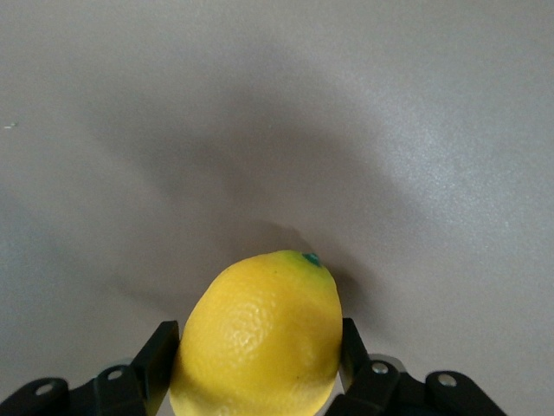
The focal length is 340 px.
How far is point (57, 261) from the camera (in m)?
0.190
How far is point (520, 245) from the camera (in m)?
0.147
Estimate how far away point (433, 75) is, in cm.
14.0
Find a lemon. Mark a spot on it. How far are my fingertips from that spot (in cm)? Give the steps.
Where the fingertips would meet: at (257, 331), depth ~ 16.4 cm
Lemon: at (258, 353), depth ~ 10.9 cm
Ahead = object depth - fingertip depth = 10.9 - 16.4 = -5.5 cm
Right of the fingertips ~ 0.4 cm
Down from the fingertips ~ -1.3 cm
Distance = sqrt(ahead**2 + right**2 + down**2) = sqrt((-5.5)**2 + 0.4**2 + (-1.3)**2) = 5.7 cm
